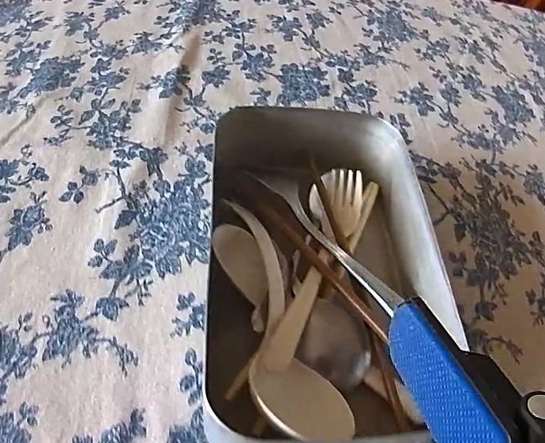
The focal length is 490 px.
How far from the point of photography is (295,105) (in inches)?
16.01

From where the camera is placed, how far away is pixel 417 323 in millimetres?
110

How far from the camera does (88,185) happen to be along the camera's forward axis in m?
0.318

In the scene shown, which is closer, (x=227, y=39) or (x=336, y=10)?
(x=227, y=39)

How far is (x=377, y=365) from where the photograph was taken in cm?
24.6

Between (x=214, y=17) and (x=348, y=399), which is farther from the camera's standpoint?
(x=214, y=17)

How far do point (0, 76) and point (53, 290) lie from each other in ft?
0.829

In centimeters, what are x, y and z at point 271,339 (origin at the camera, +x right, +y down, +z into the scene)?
(0.0, 5.8, 23.5)

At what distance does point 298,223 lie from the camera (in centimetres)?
29.8

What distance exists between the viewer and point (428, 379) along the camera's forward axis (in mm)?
102

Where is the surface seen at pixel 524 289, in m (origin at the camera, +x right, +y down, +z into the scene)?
(0.177, 0.050, 0.306)

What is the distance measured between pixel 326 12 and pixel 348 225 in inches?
13.32

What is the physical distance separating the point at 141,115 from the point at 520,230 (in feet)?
1.029

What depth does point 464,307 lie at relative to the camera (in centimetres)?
29.2

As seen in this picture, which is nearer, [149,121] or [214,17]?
[149,121]

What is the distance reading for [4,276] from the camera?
0.856 ft

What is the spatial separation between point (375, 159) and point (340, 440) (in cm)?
19.9

